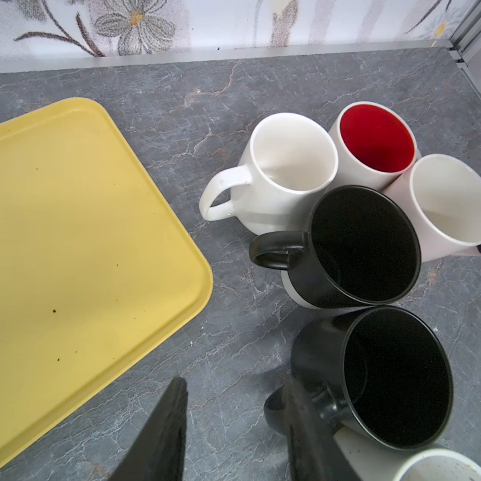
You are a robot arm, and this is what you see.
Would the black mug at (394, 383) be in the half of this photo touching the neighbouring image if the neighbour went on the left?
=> no
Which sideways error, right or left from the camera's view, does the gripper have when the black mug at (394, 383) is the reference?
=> left
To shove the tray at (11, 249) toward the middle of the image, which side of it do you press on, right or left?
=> left
